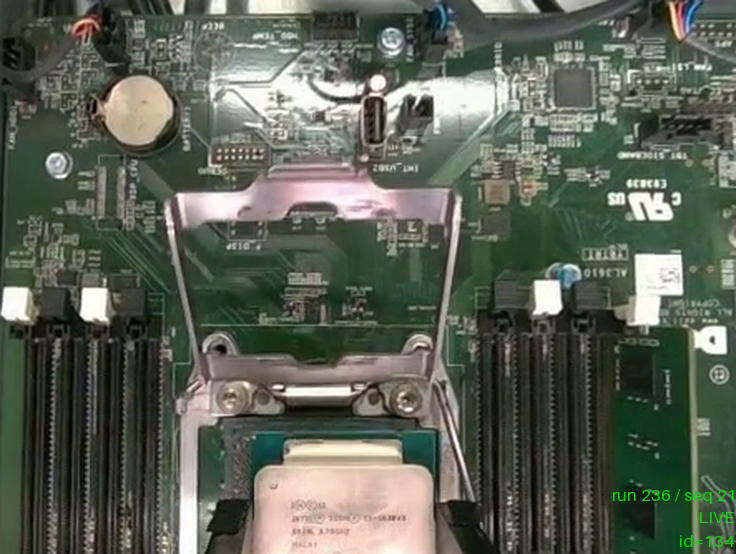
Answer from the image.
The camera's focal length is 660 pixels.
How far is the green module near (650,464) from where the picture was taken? Roughly 16.5 centimeters.
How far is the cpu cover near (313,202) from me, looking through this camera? I'd estimate 18.4 centimeters.
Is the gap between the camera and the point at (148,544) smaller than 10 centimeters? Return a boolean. False
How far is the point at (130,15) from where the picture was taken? The camera is 18.4 centimeters from the point at (130,15).
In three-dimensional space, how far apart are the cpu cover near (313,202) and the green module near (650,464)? About 10.8 centimeters.
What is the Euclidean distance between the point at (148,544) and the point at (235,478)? I'd say 3.3 centimeters.
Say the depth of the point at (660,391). I'd estimate 16.3 centimeters.
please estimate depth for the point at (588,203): The camera is 19.0 centimeters from the point at (588,203).
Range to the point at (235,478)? I'd say 16.9 centimeters.
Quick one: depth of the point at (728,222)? Roughly 19.3 centimeters.
